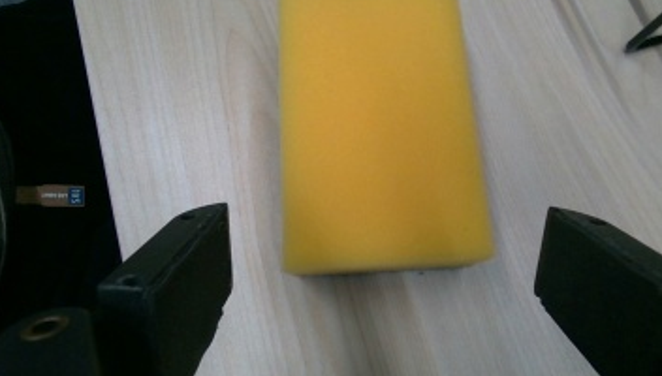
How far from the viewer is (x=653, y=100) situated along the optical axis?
17.9 centimetres

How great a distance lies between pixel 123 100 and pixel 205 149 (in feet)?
0.148

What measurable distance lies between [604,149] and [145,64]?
0.684 feet

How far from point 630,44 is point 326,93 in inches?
5.87

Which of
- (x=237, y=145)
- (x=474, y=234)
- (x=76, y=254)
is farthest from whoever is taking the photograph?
(x=76, y=254)

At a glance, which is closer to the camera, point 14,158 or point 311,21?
point 311,21

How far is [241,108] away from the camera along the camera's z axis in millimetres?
183

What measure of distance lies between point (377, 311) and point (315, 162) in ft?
0.214

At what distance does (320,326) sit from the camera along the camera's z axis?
0.523ft

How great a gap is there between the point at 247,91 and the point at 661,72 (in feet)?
0.621

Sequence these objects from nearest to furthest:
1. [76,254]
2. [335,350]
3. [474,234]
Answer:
[474,234], [335,350], [76,254]

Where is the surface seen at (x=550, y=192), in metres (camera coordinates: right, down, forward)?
(0.093, 0.002, 0.170)

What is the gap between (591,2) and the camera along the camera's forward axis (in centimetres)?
19.3

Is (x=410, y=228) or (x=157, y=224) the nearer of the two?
(x=410, y=228)

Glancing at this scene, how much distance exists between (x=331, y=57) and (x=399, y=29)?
0.028 metres

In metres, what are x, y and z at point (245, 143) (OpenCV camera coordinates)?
(-0.037, -0.019, 0.179)

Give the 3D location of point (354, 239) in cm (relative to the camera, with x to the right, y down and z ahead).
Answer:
(0.8, 1.7, 13.4)

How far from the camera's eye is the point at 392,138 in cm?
14.2

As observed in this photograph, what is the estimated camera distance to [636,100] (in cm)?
18.0

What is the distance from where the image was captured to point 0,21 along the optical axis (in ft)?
0.984

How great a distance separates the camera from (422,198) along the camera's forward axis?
13.6cm

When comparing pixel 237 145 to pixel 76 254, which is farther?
pixel 76 254

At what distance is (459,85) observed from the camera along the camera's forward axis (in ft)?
0.481
